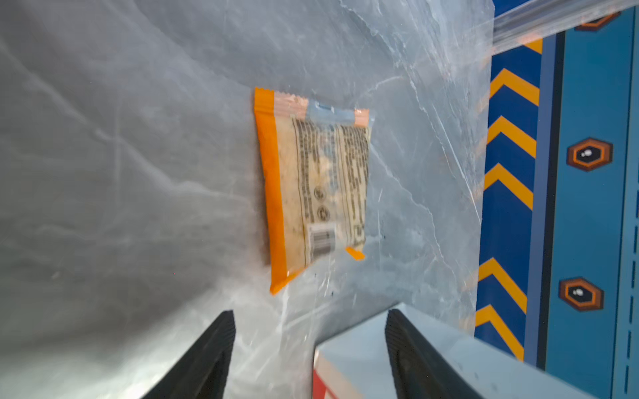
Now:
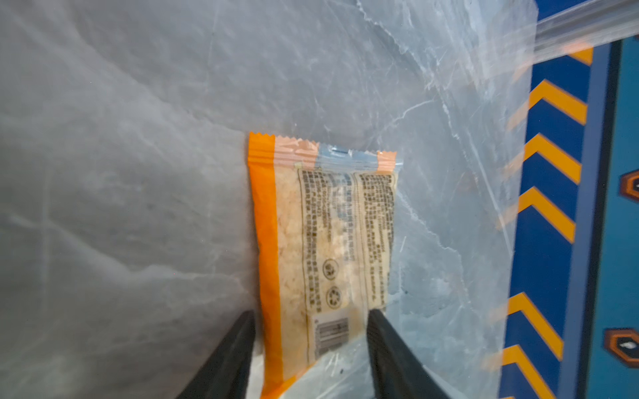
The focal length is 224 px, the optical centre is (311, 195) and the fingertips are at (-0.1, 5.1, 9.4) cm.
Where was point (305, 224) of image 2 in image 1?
[299, 158]
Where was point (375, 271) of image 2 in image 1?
[355, 198]
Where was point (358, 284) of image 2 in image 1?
[342, 206]
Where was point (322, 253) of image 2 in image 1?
[313, 181]
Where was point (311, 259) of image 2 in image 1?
[305, 184]
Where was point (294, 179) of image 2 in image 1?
[290, 124]
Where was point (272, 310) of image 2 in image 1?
[277, 221]
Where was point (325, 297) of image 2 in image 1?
[316, 213]
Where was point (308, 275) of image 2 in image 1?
[303, 196]
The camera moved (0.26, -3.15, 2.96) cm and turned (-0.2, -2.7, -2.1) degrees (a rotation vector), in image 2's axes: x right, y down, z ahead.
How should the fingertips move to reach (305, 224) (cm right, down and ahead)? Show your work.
Match in image 1: (299, 158)
Lens distortion: small
Corrected for the turn = (299, 158) rotated by (0.2, 2.7, 2.1) degrees = (311, 157)
Disparity in y = 157 - 224 = -67 px
Pixels from centre = 157 - 195 = -38 px
Depth = (focal length * move down - pixels from centre * move ahead) / disparity = (224 * (-3.15) - (-38) * 2.96) / (-67) = (-705.6 - (-112.48)) / (-67) = -593.12 / (-67) = 8.9 cm
Right of the camera = (x - centre x) * depth / focal length = (305 - 311) * 8.9 / 224 = -0.2 cm
Down from the camera = (y - centre y) * depth / focal length = (224 - 195) * 8.9 / 224 = 1.2 cm
From the fingertips = (right, down, depth) - fingertips = (-0.2, 1.2, 8.9) - (-0.1, 5.1, 9.4) = (-0.1, -3.9, -0.5) cm
Between the fingers? no
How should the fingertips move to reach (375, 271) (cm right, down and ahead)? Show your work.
Match in image 1: (355, 198)
Lens distortion: small
Corrected for the turn = (355, 198) rotated by (0.2, 2.7, 2.1) degrees = (366, 199)
Disparity in y = 199 - 271 = -72 px
Pixels from centre = 199 - 195 = 4 px
Depth = (focal length * move down - pixels from centre * move ahead) / disparity = (224 * (-3.15) - 4 * 2.96) / (-72) = (-705.6 - 11.84) / (-72) = -717.44 / (-72) = 10.0 cm
Right of the camera ~ 2.9 cm
Down from the camera ~ 3.2 cm
From the fingertips = (right, down, depth) - fingertips = (2.9, 3.2, 10.0) - (-0.1, 5.1, 9.4) = (3.0, -1.9, 0.6) cm
Between the fingers? maybe
